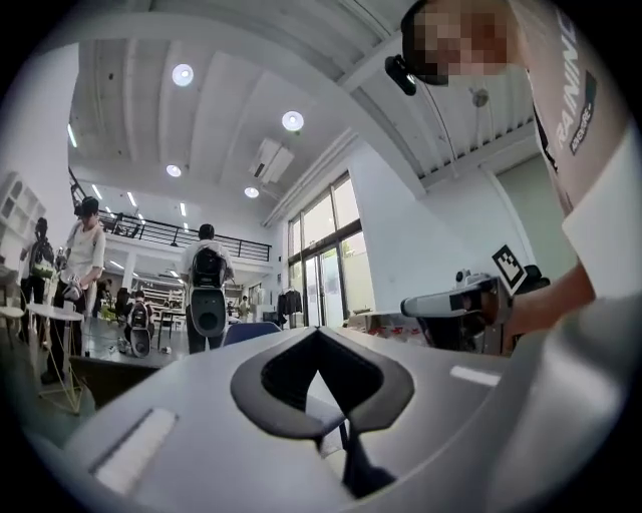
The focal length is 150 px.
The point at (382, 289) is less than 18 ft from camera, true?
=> yes
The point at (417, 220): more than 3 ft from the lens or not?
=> yes
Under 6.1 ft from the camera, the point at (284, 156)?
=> no
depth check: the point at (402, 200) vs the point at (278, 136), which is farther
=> the point at (278, 136)
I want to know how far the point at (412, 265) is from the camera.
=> approximately 7.1 ft
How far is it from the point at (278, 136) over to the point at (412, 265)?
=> approximately 16.0 ft
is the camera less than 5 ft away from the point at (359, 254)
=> no
